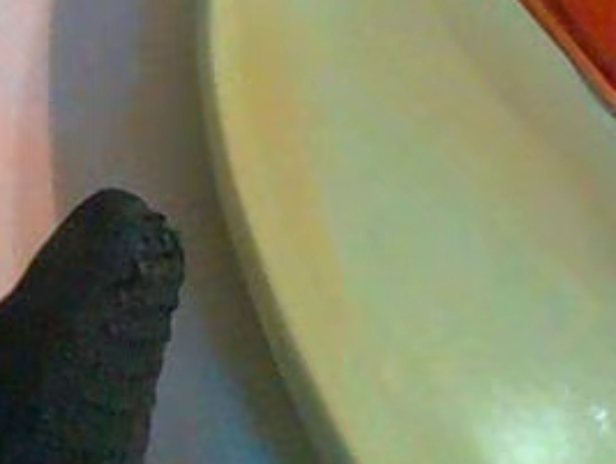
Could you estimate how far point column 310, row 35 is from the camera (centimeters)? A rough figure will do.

19 centimeters

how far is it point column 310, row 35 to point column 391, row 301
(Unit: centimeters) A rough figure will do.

6 centimeters

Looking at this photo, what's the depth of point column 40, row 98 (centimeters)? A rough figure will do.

14 centimeters

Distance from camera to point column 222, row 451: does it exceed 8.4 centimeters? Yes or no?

yes

